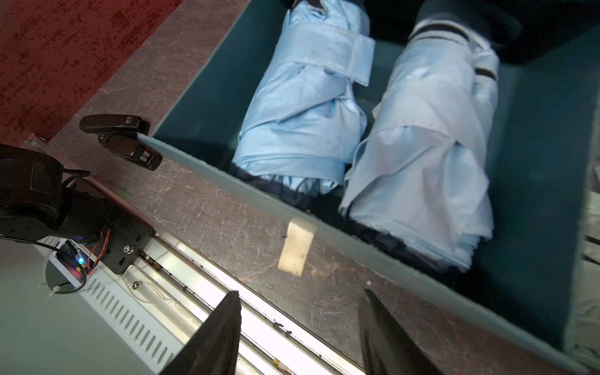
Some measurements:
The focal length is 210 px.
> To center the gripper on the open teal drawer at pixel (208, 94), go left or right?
Left
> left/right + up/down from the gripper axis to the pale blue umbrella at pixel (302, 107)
Right: 0.002 m / up: 0.072 m
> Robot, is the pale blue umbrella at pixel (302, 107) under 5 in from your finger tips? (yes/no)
Yes
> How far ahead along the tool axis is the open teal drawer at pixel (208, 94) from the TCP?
0.085 m
